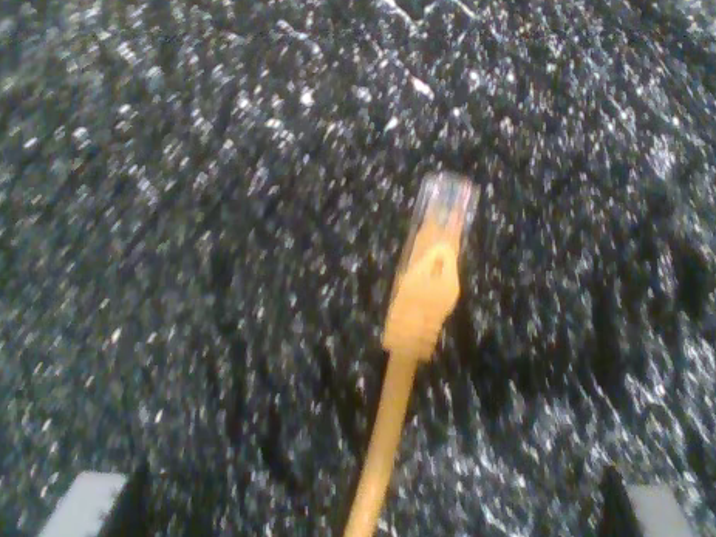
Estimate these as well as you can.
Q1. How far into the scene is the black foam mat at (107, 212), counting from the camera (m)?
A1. 0.202

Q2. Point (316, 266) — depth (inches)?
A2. 8.0

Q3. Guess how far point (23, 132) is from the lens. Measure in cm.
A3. 20.0

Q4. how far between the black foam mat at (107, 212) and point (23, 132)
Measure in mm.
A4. 24

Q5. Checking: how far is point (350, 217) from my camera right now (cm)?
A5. 20.0

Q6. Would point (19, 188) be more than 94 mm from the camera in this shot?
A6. yes

